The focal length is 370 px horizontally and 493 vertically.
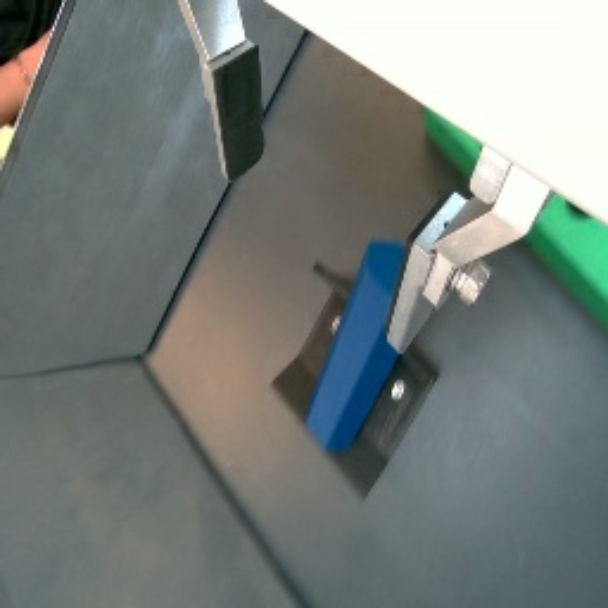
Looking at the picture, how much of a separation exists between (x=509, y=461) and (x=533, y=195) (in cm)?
29.1

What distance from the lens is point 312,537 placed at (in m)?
0.380

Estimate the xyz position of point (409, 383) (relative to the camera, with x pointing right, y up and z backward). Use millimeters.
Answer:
(105, -56, -345)

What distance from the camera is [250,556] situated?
38.7 centimetres

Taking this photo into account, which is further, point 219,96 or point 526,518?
point 526,518

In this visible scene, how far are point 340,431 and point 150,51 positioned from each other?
0.355 meters

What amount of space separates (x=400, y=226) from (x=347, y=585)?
0.886ft

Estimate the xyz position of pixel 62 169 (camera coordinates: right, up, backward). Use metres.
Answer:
(-0.262, 0.113, -0.410)

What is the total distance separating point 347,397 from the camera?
293 mm

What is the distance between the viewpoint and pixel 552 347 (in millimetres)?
307

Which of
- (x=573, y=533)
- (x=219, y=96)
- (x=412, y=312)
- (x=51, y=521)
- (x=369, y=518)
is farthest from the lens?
(x=51, y=521)

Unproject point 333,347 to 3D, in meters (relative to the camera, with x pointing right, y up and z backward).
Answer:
(0.029, -0.026, -0.297)

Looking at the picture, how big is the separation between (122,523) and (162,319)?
18.5cm

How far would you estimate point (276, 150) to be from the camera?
43.0cm

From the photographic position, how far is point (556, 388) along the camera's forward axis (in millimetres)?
304

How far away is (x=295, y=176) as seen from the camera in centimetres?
41.7

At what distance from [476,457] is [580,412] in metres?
0.084

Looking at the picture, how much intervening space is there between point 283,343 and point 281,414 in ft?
0.191

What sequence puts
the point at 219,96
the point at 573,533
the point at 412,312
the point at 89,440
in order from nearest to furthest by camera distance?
the point at 412,312
the point at 219,96
the point at 573,533
the point at 89,440

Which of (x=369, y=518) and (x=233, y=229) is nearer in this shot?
(x=369, y=518)

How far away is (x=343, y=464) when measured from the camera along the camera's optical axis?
0.337 m

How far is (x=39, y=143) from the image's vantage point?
1.311 feet
